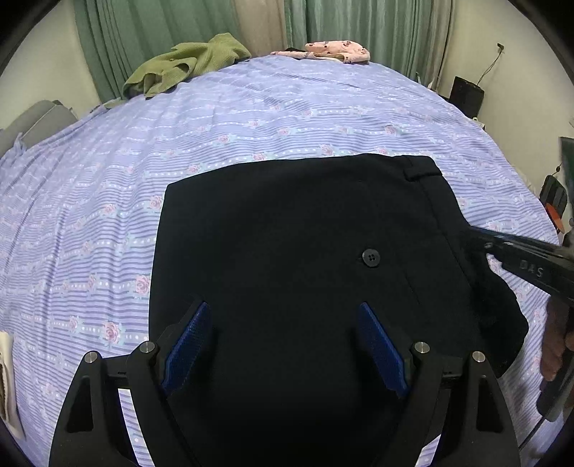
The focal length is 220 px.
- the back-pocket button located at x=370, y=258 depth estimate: 15.7 cm
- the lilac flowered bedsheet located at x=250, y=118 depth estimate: 31.7 cm
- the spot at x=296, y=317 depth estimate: 13.6 cm
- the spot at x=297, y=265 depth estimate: 15.6 cm
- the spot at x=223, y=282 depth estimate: 15.2 cm
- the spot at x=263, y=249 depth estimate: 16.4 cm
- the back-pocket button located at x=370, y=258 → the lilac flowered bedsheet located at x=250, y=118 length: 29.4 cm
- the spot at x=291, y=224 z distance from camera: 17.4 cm
